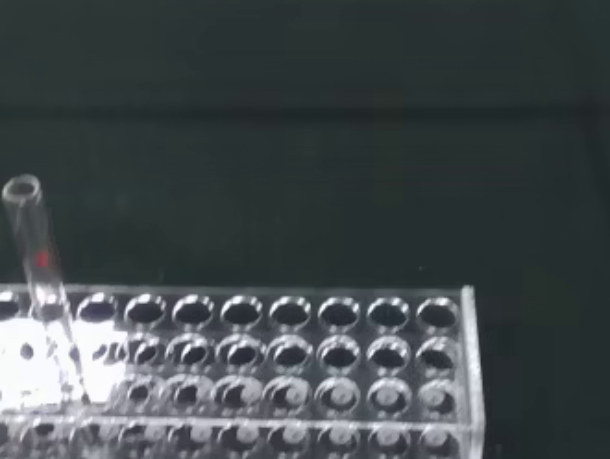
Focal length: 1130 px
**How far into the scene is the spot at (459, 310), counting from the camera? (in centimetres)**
54.3cm.

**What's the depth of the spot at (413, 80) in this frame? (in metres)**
0.789m.

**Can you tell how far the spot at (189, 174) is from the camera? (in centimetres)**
72.7cm.

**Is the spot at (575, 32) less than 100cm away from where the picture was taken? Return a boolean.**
True

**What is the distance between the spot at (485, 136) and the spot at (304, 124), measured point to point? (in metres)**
0.121m.

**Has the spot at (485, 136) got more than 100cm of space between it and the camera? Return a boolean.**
False

